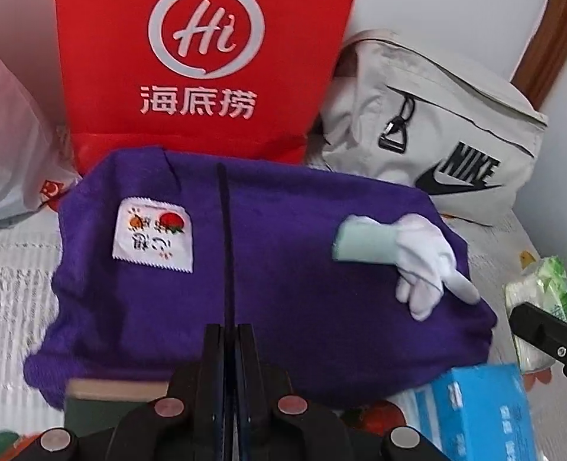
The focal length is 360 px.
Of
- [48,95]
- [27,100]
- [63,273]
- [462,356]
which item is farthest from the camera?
[48,95]

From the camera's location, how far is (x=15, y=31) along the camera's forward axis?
24.6cm

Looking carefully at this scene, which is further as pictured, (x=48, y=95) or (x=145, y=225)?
(x=48, y=95)

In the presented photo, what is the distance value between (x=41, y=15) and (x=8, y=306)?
0.28 meters

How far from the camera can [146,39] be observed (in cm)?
22.5

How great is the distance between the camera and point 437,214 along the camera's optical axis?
36.6 centimetres

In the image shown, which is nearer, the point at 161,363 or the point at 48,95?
the point at 161,363

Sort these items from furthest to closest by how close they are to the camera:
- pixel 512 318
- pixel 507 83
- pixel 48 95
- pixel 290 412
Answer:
pixel 507 83 → pixel 48 95 → pixel 512 318 → pixel 290 412

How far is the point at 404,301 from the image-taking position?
0.32 meters

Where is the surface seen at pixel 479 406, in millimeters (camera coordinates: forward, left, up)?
(214, -147, -123)

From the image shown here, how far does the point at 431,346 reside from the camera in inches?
11.26

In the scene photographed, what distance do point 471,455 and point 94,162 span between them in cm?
39.2

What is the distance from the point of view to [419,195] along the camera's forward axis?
38.0cm

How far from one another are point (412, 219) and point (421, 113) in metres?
0.12

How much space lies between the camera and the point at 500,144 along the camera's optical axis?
0.39 m

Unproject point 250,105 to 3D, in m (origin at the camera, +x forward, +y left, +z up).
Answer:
(0.293, 0.025, 0.106)

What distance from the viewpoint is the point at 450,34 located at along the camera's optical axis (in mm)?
444

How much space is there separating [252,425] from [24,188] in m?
0.28

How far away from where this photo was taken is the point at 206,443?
6.3cm

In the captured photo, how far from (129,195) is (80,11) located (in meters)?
0.16

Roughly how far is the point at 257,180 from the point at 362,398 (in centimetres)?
21.2

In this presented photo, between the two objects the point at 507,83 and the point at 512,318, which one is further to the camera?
the point at 507,83

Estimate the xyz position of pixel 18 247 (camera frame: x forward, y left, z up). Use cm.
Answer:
(24.1, 21.6, -1.2)
